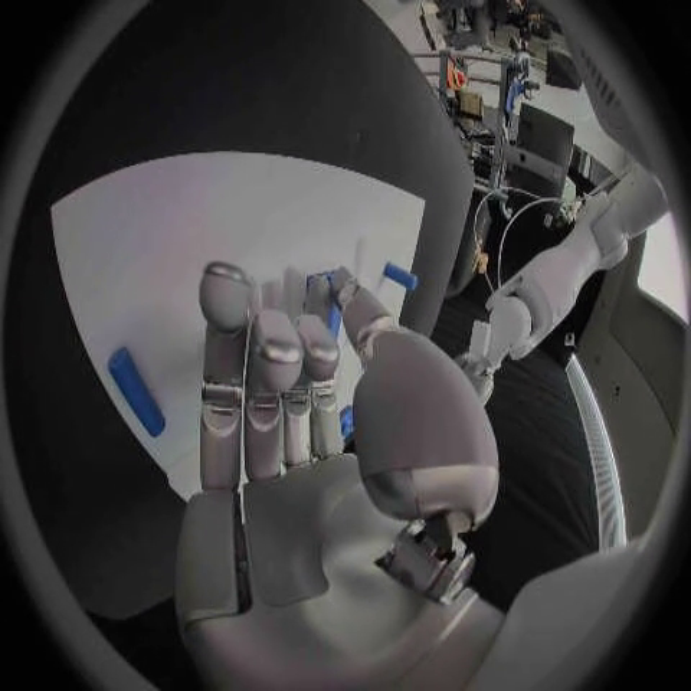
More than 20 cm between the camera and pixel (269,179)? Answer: no
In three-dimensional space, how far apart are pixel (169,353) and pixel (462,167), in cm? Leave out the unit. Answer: 58.2
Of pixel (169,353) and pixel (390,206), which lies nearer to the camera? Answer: pixel (169,353)
